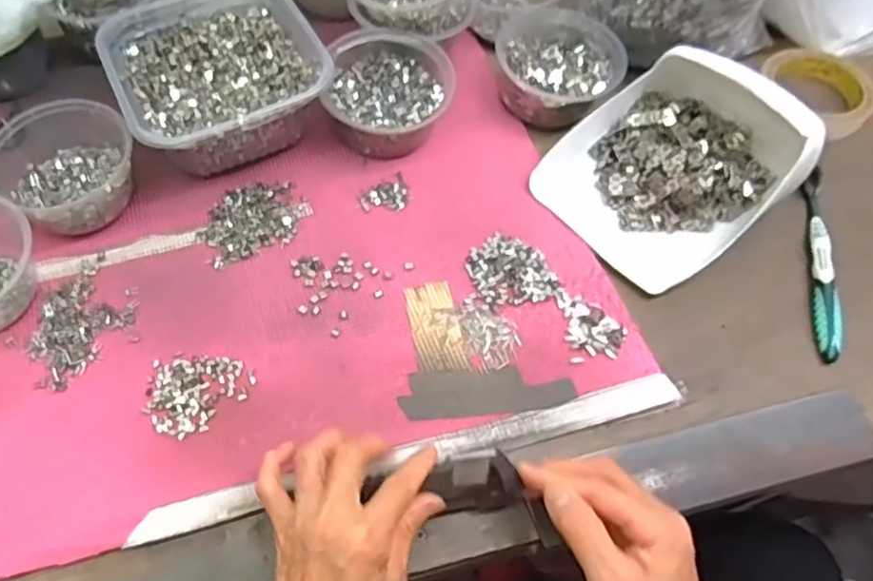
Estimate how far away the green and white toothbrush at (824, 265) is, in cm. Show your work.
Opposite edges: (810, 173), (831, 363)
Physical size across the line of sight ≈ 15.2 cm
Size in pixels = √((831 − 810)² + (363 − 173)²) = 191 px
Focal length ≈ 630 px
Depth = focal length × physical size / size in pixels = 630 × 15.2 / 191 = 50.1 cm
